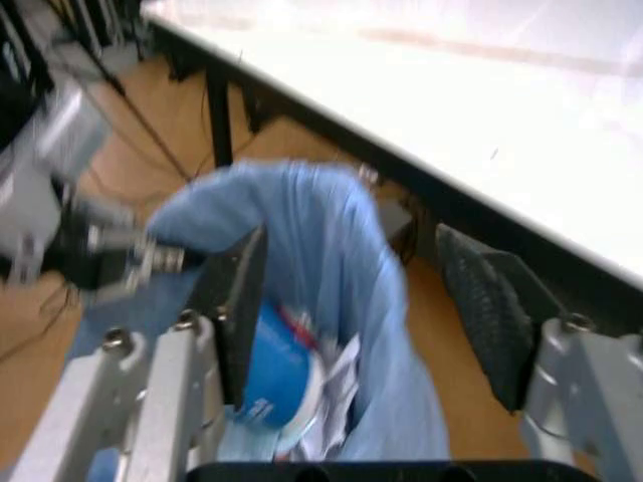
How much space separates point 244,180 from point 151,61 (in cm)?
294.4

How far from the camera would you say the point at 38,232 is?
24.7 cm

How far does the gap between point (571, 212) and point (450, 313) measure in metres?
0.948

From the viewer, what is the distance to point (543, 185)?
10.07 inches

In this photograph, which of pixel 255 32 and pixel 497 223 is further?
pixel 255 32

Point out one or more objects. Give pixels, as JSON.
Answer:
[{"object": "bin", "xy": [332, 260]}]

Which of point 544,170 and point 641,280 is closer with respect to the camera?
point 641,280

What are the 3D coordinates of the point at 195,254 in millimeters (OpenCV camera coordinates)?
(-119, 10, 312)

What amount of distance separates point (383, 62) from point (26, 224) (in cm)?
39.2

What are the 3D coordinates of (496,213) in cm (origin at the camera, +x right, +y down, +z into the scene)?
(13.7, -1.6, 24.8)

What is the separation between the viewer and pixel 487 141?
29.9 cm

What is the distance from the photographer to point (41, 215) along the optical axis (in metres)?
0.244

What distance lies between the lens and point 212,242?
31.6 centimetres

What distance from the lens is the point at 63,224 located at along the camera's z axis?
260 millimetres

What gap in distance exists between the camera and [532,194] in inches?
9.87

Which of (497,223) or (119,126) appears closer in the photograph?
(497,223)

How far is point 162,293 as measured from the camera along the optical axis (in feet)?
1.035

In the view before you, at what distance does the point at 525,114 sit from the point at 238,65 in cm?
36.9
